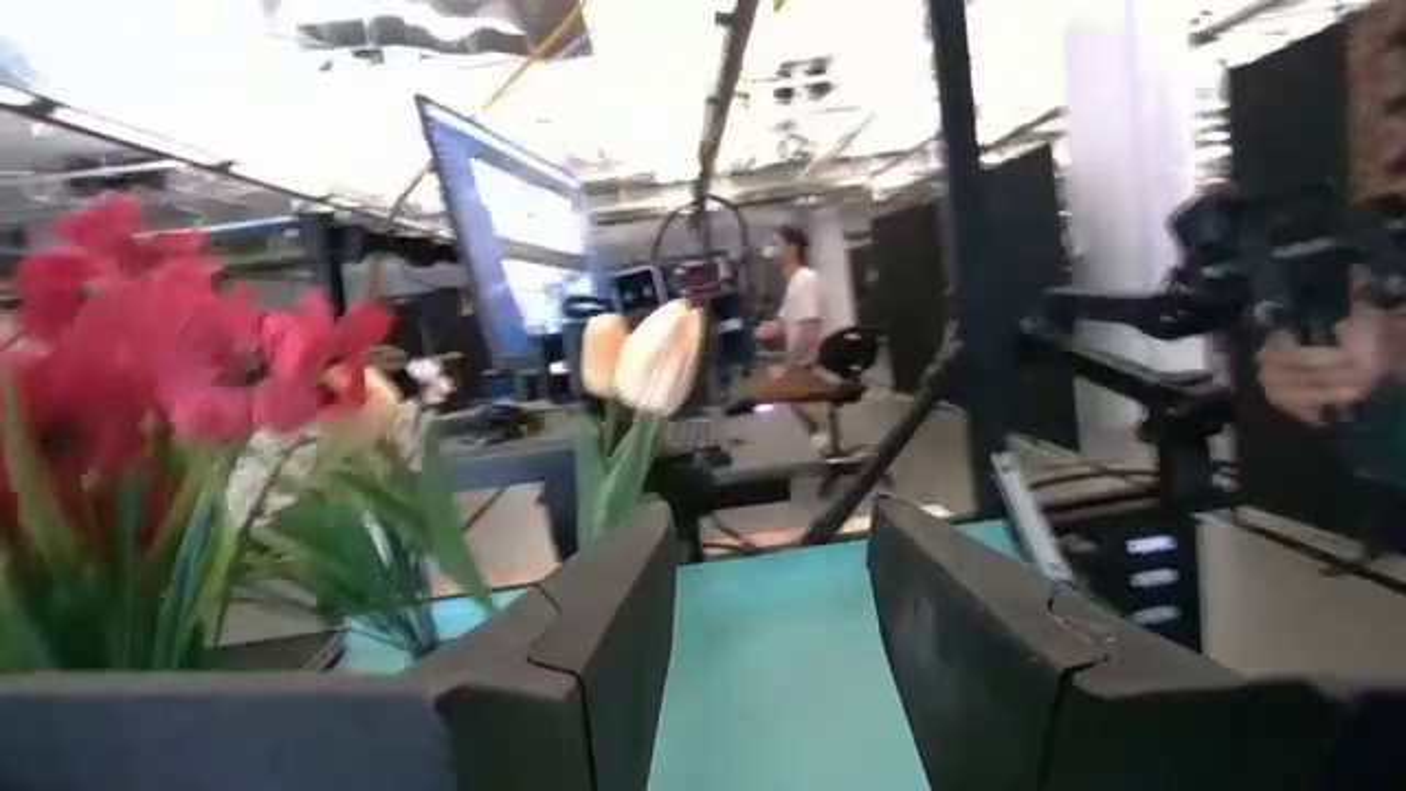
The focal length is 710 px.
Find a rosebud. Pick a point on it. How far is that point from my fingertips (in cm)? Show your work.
Where the fingertips would meet: pixel (775, 526), depth: about 11.0 cm
Rosebud: pixel (662, 352), depth: about 28.7 cm
Ahead = object depth - fingertip depth = 28.7 - 11.0 = 17.7 cm
Right of the fingertips: about -2.9 cm
Down from the fingertips: about -3.9 cm
Straight-line distance = sqrt(ahead^2 + right^2 + down^2) = sqrt(17.7^2 + (-2.9)^2 + (-3.9)^2) = 18.4 cm
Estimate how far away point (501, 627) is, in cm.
6.5
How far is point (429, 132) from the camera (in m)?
1.009
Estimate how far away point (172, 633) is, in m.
0.201
